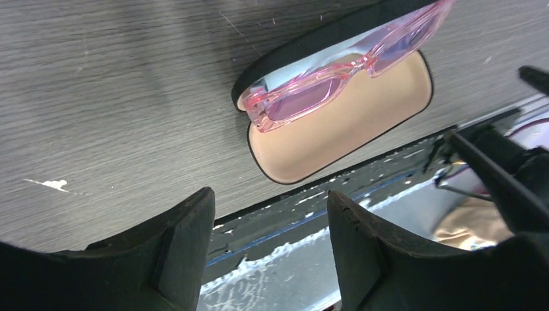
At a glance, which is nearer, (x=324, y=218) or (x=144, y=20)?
(x=144, y=20)

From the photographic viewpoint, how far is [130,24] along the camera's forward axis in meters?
0.136

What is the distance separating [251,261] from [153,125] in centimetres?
24.4

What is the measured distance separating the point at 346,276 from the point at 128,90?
14.5 centimetres

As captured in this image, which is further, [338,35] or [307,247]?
[307,247]

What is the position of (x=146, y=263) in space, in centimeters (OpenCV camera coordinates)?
(-3.2, 2.7, 6.9)

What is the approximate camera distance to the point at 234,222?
0.289 m

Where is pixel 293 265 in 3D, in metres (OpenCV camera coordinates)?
(0.029, 0.171, 0.436)

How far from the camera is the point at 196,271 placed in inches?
4.41

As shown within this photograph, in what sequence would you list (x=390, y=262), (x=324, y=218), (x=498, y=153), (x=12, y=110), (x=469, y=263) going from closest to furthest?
(x=469, y=263) < (x=390, y=262) < (x=12, y=110) < (x=324, y=218) < (x=498, y=153)

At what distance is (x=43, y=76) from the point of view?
0.133 meters

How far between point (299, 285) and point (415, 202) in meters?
0.264

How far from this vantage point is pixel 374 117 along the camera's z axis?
22.3cm

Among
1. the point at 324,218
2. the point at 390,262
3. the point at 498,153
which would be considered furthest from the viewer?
the point at 498,153

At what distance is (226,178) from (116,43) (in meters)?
0.133

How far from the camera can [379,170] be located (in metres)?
0.367

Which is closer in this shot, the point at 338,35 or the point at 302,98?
the point at 338,35

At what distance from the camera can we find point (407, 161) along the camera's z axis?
390 mm

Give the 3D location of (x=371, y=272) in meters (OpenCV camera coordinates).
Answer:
(0.028, 0.034, 0.080)

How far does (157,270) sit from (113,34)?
0.385ft

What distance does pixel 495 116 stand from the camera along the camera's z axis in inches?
17.31

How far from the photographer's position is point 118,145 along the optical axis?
0.174 meters

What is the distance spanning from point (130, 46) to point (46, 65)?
38 mm
